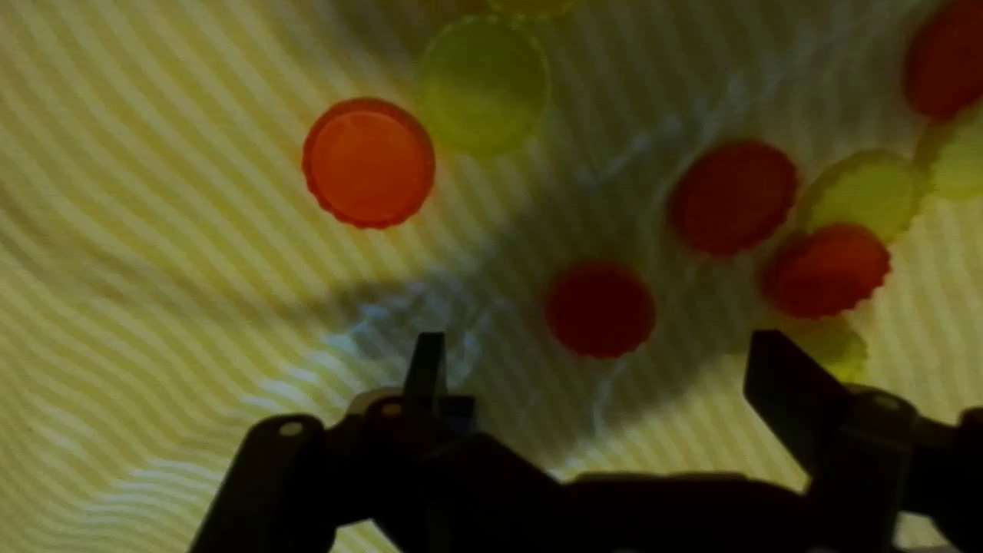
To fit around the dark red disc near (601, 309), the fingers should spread 32 millimeters.
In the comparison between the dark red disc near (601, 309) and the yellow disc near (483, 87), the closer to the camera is the yellow disc.
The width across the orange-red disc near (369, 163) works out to 32 millimeters.
